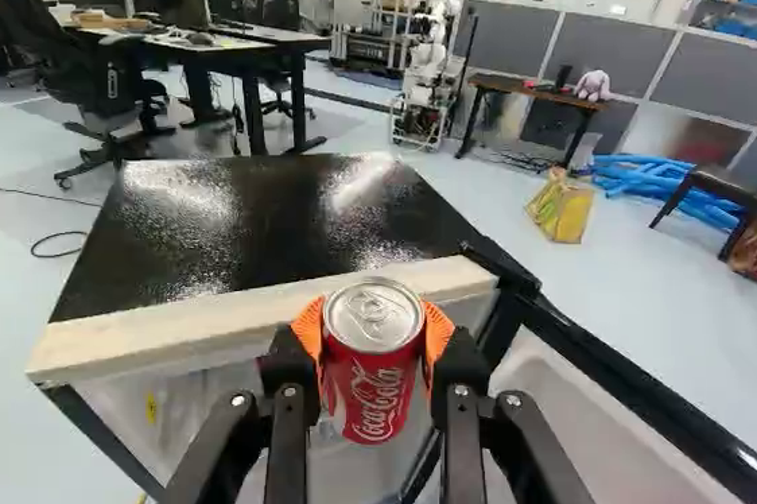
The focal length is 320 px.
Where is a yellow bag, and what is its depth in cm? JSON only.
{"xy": [559, 208], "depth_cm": 194.3}
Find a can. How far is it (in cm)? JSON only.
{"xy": [375, 316], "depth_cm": 17.4}
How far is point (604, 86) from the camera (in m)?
2.36
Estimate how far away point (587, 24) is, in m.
2.57
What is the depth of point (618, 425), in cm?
29.7
